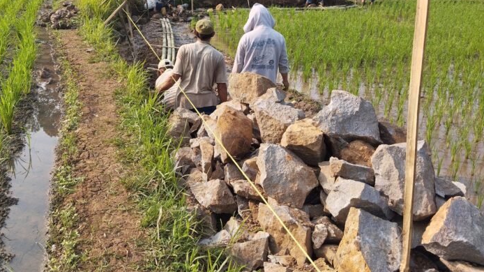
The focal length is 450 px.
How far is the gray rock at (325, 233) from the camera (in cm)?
242.8
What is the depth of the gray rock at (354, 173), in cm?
260.7
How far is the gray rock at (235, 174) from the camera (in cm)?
304.5
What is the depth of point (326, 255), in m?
2.385
